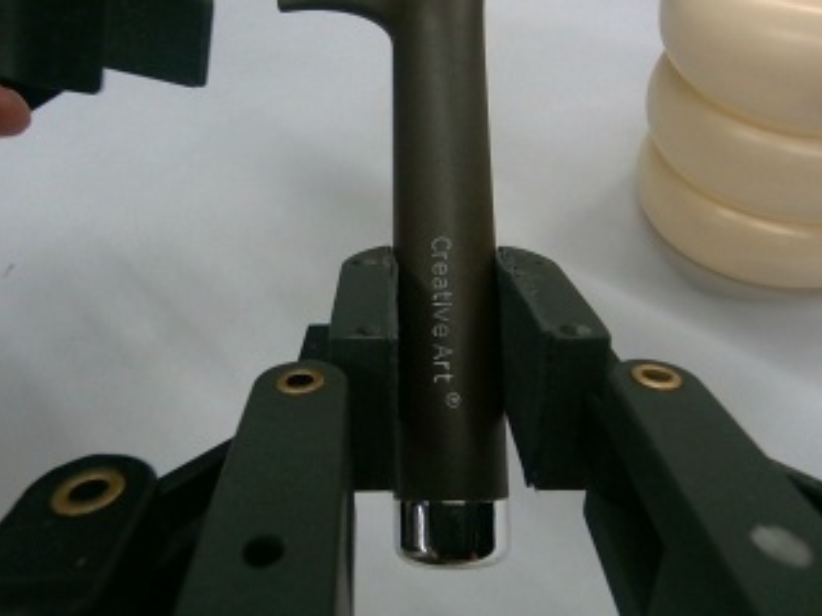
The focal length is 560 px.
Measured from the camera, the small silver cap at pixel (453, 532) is 7.9 centimeters away.
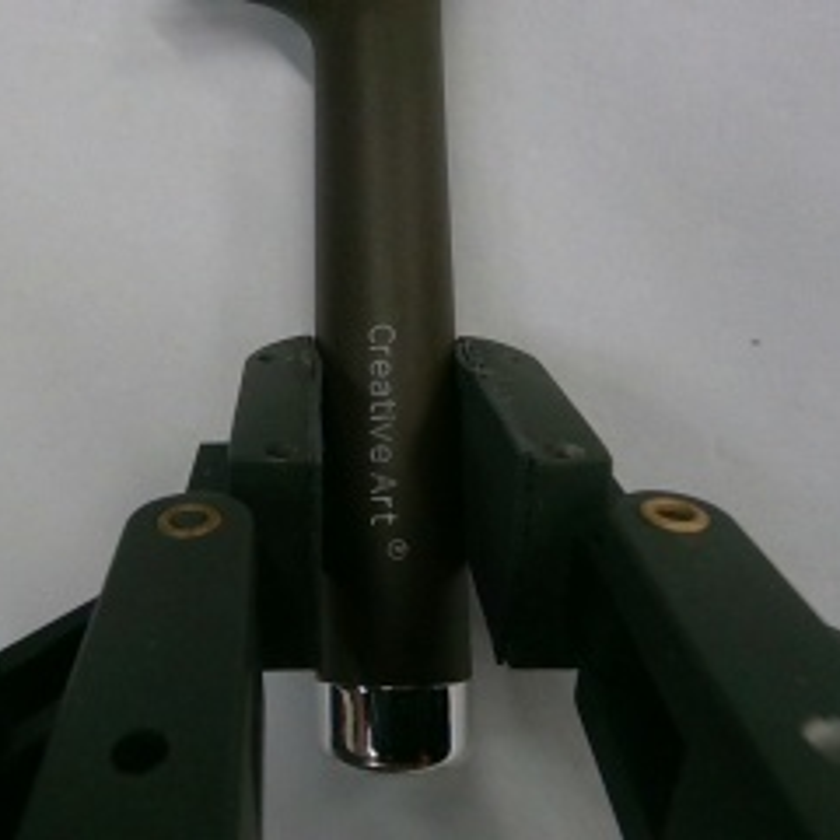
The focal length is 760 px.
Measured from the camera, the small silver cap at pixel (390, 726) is 7.7 centimeters away.
